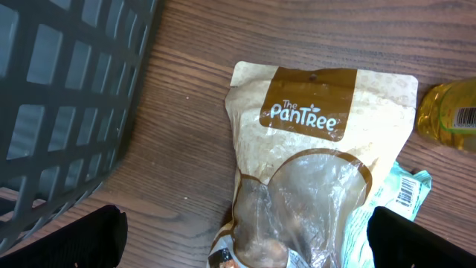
If the items were listed from top to bottom as they appear in the image, would the barcode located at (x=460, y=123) come before the teal packet located at (x=400, y=194)? -> yes
If this image were split down the middle into two tiles, which tile would hold the barcode, left or right? -> right
Which side of the barcode is its far side from the gripper, right or left, as the camera sees it? -> right
In the camera image, with column numbers increasing leftward, does the teal packet located at (x=400, y=194) have a larger or smaller column number than the gripper? -> smaller
Suppose a haze effect is added that grows stronger toward the bottom of the picture; which of the teal packet located at (x=400, y=194) or the barcode looks hazier? -> the teal packet
